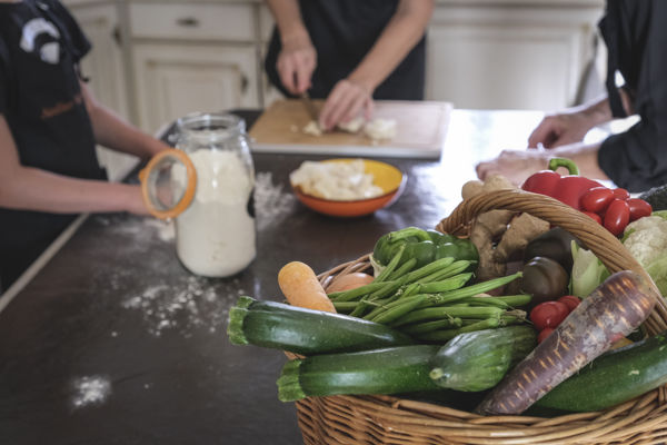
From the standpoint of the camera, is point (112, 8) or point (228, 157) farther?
point (112, 8)

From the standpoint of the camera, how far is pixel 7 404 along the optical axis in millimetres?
858

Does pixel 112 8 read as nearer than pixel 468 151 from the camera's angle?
No

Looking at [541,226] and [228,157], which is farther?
[228,157]

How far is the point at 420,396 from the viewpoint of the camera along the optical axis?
64 cm

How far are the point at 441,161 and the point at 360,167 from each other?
0.30 metres

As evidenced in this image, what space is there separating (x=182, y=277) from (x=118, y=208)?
28 centimetres

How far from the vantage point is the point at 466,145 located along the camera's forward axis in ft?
5.82

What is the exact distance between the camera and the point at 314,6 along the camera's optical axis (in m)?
2.30

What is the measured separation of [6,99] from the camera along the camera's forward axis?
53.6 inches

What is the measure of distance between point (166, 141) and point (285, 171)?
413mm

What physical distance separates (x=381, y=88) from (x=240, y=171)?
1.30 meters

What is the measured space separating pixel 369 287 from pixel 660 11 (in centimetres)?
103

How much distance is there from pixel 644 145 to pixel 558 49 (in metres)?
1.81

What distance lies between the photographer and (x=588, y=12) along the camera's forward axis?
9.78 feet

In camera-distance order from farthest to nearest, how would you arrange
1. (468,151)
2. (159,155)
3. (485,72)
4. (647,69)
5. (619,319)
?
(485,72) > (468,151) > (647,69) > (159,155) > (619,319)

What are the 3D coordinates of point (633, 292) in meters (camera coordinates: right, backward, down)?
(0.26, -0.56, 0.06)

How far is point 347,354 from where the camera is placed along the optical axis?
61 centimetres

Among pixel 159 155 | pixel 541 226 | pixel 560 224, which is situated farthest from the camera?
pixel 159 155

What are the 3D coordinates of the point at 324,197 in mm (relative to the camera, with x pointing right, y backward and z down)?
(-19, -1345, -52)

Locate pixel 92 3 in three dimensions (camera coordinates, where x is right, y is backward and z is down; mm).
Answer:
(-1176, -3191, -1068)

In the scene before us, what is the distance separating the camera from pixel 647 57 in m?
1.41

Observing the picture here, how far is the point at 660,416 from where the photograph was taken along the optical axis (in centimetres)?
57
